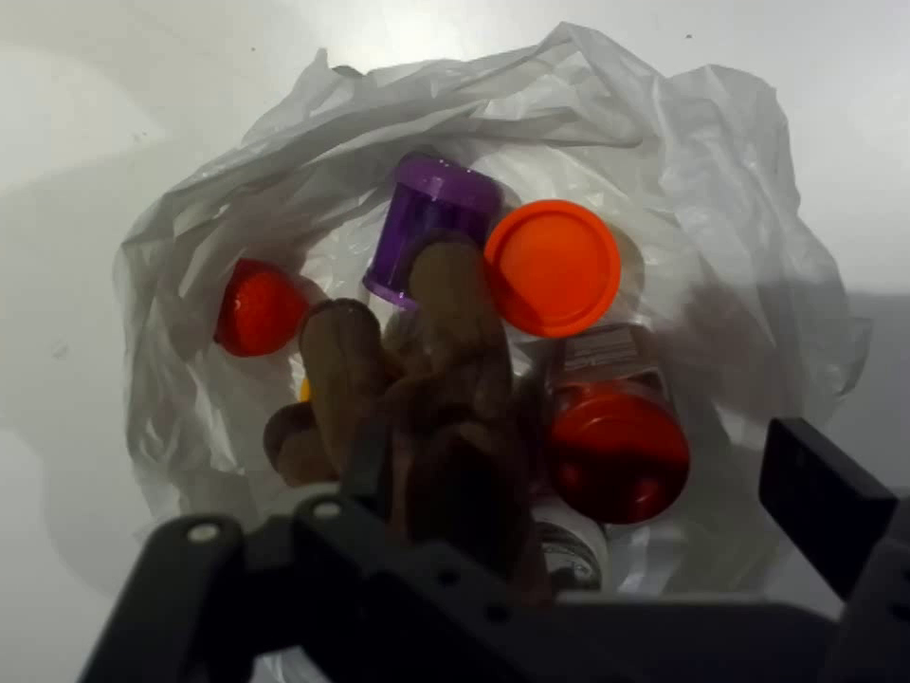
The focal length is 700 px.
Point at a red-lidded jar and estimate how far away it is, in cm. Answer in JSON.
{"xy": [616, 439], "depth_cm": 20.8}
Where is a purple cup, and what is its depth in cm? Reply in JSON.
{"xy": [443, 210], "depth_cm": 26.8}
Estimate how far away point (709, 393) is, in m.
0.295
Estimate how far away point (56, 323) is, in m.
0.365
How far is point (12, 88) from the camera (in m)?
0.338
